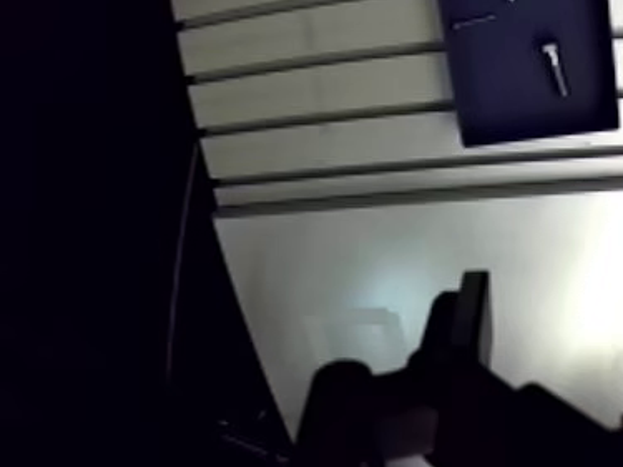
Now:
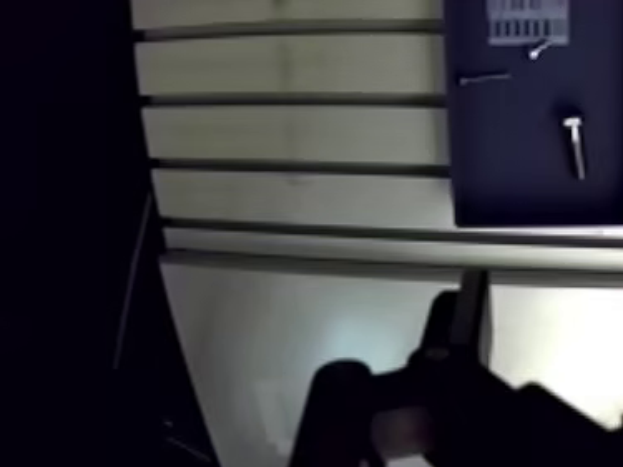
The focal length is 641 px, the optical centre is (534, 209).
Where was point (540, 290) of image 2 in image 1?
[545, 198]
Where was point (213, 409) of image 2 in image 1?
[268, 351]
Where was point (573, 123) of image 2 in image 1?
[551, 49]
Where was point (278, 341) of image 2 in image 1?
[322, 275]
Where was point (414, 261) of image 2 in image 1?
[435, 187]
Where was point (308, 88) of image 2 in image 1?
[329, 50]
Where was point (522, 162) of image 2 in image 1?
[513, 88]
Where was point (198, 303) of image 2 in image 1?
[249, 250]
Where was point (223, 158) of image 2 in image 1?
[262, 119]
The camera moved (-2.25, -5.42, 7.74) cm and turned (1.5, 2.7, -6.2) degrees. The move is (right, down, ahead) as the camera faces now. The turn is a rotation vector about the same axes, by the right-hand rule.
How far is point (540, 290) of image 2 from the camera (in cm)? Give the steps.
In image 1: (545, 198)
Lens distortion: small
Without the rotation = (545, 198) rotated by (-1.5, -2.7, 6.2) degrees = (515, 214)
Disparity in y = 214 − 290 = -76 px
Pixels from centre = 214 − 209 = 5 px
Depth = (focal length × move down − pixels from centre × move ahead) / disparity = (641 × (-5.42) − 5 × 7.74) / (-76) = (-3474.22 − 38.7) / (-76) = -3512.92 / (-76) = 46.2 cm
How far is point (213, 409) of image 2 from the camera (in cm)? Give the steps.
In image 1: (268, 351)
Lens distortion: too large to triangulate
Estimated depth ≈ 51.0 cm
